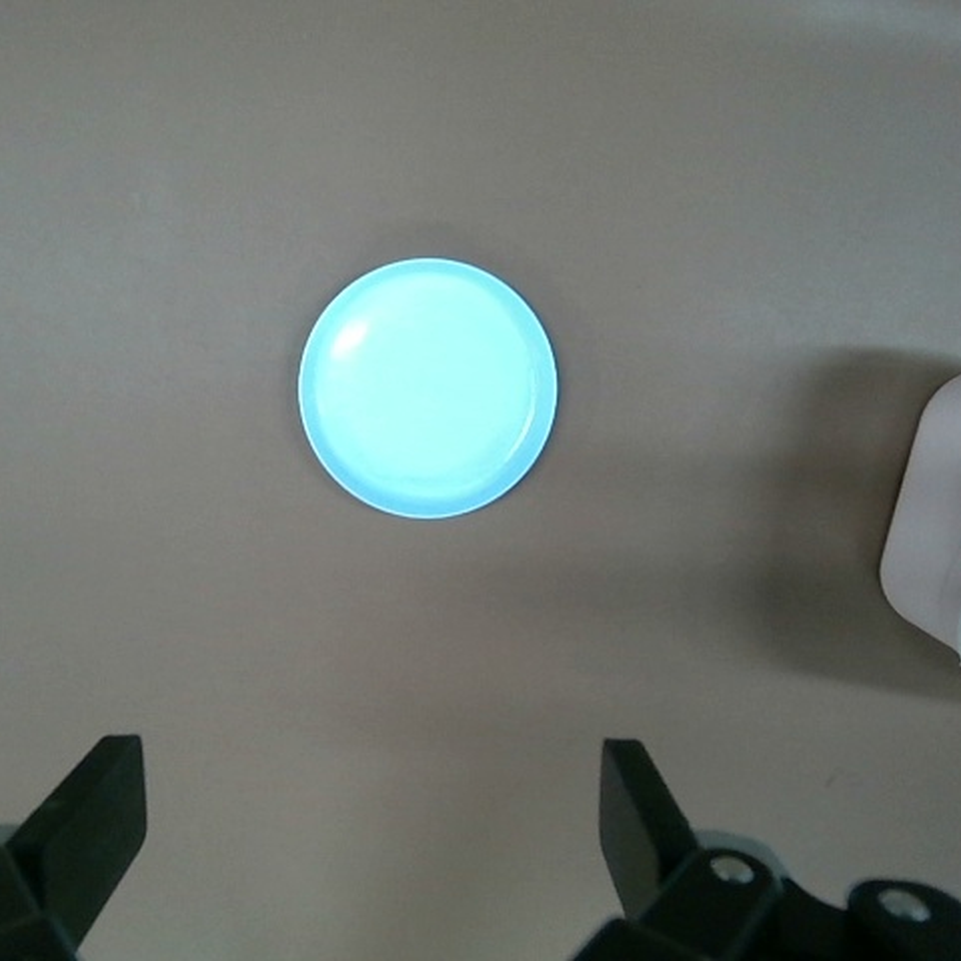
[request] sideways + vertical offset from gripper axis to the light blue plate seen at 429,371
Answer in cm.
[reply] Right 1.6 centimeters / up 11.3 centimeters
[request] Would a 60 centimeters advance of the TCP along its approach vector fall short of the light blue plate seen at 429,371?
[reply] No
